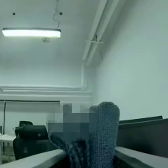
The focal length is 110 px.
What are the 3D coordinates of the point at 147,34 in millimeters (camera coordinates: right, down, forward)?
(796, -641, 1259)

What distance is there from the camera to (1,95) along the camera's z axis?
3.008 m

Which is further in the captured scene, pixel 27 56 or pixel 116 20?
pixel 27 56

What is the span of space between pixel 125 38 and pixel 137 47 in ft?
1.390

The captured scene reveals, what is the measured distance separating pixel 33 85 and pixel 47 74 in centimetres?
60.1

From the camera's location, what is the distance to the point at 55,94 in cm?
318.8

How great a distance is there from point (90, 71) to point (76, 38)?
3.459 feet

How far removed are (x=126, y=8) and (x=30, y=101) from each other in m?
3.375

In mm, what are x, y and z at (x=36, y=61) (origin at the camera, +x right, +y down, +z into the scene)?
(-1479, -726, 3384)

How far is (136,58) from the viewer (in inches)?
59.06

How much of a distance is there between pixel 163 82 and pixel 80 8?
84.44 inches

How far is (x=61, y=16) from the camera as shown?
7.648ft

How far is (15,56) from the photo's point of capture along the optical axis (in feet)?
10.699

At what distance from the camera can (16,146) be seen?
3.508 ft

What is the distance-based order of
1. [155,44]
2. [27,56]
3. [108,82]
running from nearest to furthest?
[155,44], [108,82], [27,56]

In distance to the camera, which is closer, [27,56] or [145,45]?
[145,45]

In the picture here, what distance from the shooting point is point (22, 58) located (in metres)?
3.280

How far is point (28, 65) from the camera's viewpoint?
129.57 inches

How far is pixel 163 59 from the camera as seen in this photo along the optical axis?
1011mm

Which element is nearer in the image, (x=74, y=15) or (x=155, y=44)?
(x=155, y=44)

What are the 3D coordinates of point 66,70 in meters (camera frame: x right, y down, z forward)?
(-0.526, -0.418, 3.368)

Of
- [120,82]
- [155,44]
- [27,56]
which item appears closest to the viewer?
[155,44]

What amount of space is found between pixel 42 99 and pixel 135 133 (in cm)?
330.5
